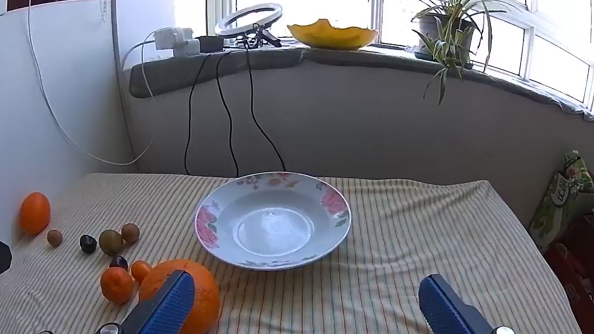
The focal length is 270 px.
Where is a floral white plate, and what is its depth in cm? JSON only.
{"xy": [275, 220], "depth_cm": 33.3}
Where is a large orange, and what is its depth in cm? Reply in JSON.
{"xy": [204, 315], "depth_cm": 18.2}
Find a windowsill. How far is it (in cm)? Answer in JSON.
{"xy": [169, 75], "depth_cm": 49.4}
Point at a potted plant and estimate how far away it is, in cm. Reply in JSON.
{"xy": [453, 5], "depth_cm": 38.8}
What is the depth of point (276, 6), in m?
0.790
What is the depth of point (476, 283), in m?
0.244
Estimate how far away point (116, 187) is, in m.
0.402
